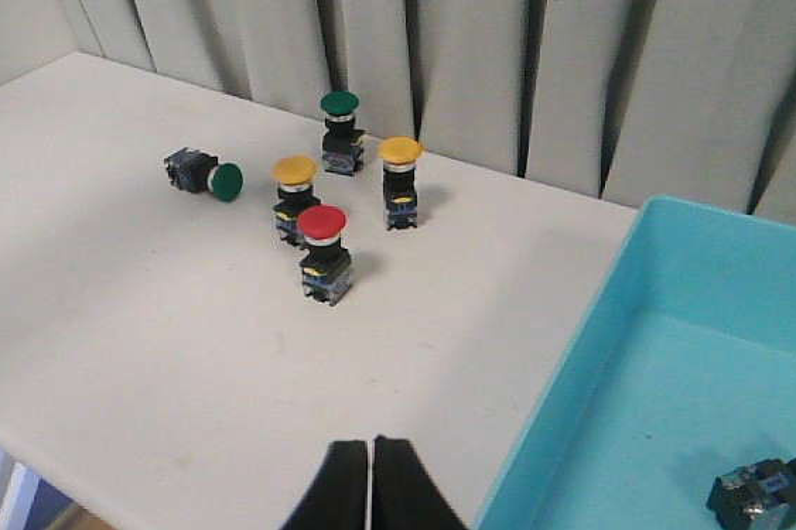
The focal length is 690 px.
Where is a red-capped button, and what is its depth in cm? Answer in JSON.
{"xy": [320, 222], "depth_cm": 54.3}
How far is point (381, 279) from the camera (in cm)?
60.9
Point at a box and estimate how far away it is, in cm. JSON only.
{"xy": [687, 378], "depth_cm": 50.3}
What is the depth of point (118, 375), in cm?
54.0
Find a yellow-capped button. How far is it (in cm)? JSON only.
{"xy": [291, 170], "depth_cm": 59.9}
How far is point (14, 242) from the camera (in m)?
0.673
